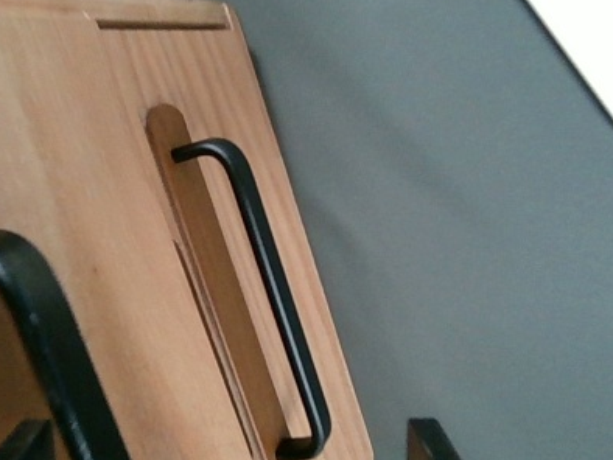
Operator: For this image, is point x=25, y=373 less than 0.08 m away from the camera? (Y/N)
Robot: N
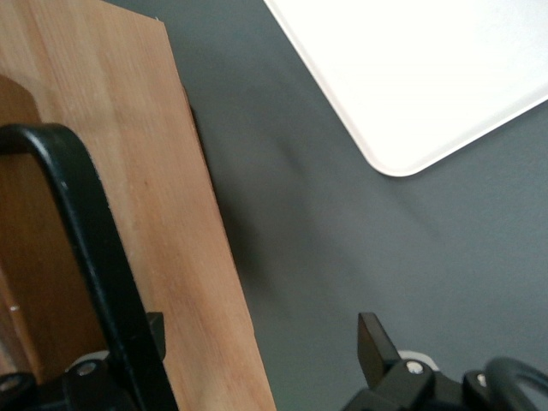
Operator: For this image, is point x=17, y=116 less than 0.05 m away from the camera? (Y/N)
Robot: N
